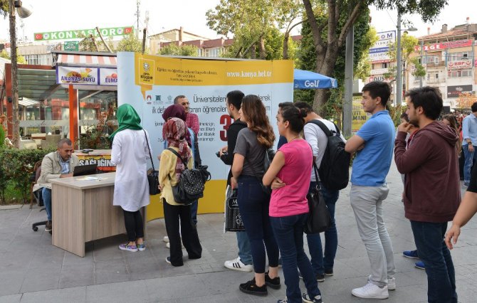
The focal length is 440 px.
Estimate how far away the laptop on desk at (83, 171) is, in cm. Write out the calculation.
Edges: (73, 171), (97, 168)
Physical span ≈ 31.0 cm
Span in the image = √((97 - 73)² + (171 - 168)²) = 24 px
Depth = focal length × physical span / span in the image = 440 × 31.0 / 24 = 568.3 cm
